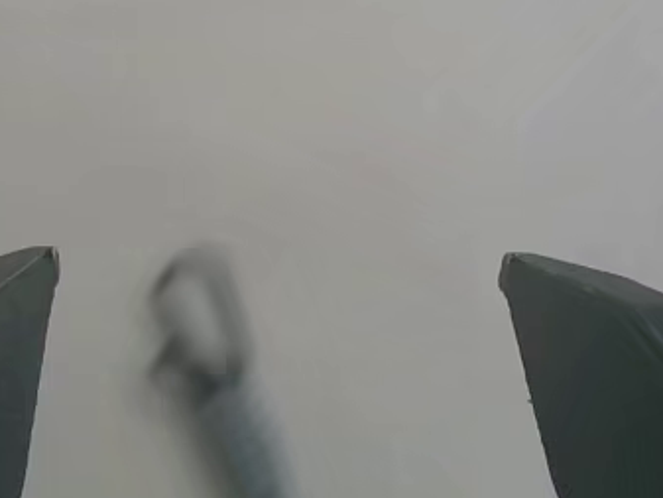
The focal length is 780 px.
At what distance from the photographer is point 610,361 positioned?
81mm

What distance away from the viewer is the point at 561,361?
0.092 meters

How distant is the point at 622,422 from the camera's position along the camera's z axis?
0.078m

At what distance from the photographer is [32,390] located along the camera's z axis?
87mm

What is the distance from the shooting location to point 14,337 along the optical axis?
0.267ft

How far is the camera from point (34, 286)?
90 millimetres
